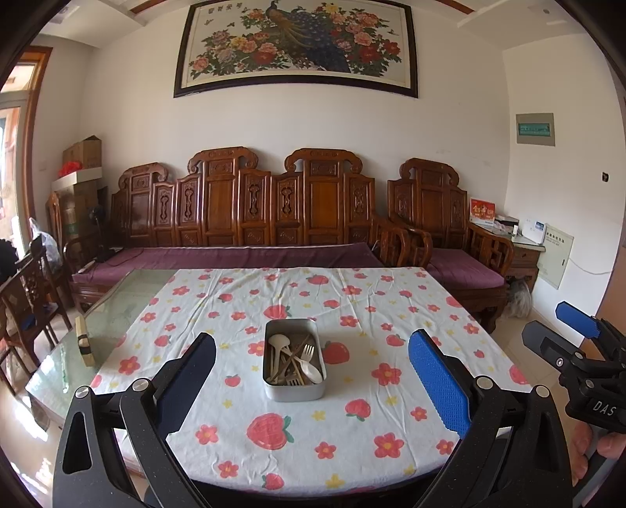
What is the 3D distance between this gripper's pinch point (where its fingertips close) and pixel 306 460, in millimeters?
327

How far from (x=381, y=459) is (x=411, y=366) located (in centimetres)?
24.9

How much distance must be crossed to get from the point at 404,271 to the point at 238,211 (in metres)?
1.108

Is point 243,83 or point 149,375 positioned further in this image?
point 243,83

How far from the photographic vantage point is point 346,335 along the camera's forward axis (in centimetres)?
60.9

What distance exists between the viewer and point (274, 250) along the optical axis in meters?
1.469

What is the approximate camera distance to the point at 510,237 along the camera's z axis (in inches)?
53.19

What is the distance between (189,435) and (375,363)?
0.424m

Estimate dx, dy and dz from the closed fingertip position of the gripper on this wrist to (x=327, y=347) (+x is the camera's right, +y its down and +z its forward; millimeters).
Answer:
(37, 163, 434)

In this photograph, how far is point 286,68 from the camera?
1227 millimetres

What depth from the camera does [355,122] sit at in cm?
142.5

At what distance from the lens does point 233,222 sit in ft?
5.025

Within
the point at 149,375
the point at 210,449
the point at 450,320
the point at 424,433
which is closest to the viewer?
the point at 210,449

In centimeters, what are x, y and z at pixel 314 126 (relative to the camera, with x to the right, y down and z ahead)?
(1.4, -94.1, 142.9)

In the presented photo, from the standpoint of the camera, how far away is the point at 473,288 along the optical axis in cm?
110.0

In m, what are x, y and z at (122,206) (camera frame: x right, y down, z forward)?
(-1.530, -0.483, 1.448)

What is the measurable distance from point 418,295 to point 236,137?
4.852 ft

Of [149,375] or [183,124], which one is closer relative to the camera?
[149,375]

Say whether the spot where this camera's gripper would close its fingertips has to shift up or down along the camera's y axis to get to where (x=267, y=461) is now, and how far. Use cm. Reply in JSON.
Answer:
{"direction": "down", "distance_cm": 28.2}

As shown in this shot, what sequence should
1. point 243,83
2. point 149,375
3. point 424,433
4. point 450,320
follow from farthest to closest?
point 243,83 > point 450,320 > point 149,375 > point 424,433

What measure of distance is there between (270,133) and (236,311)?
1.272 meters

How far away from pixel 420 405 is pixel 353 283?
53.6 cm

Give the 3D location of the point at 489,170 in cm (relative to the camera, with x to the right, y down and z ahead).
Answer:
(151.9, -82.1, 153.5)

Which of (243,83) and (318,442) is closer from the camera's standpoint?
(318,442)

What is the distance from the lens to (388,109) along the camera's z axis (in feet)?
4.531

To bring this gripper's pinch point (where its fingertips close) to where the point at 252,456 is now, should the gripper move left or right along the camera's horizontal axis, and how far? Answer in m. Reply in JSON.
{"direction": "left", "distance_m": 0.100}

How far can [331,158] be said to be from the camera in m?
1.478
